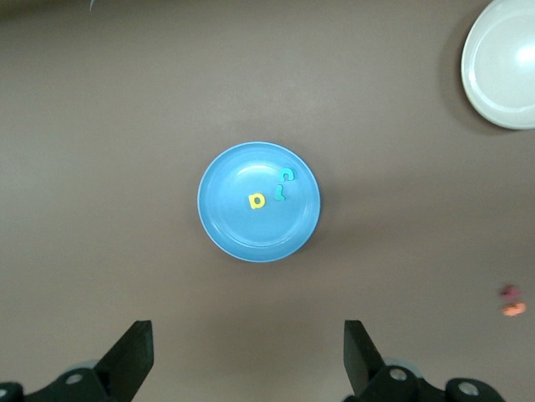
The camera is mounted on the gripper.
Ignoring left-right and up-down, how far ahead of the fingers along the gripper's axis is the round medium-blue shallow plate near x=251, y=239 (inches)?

15 inches along the approach axis.

